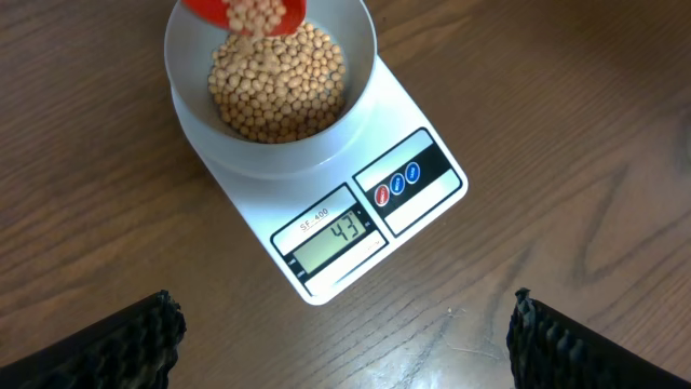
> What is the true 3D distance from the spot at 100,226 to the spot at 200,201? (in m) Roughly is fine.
~0.07 metres.
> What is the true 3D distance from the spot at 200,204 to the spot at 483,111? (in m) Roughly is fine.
~0.24 metres.
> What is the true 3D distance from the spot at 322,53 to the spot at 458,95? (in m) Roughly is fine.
~0.12 metres.
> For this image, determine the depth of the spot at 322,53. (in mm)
~236 millimetres.
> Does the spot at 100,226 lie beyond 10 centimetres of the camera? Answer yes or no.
Yes.
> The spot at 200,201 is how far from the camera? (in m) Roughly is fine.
~0.26 metres.
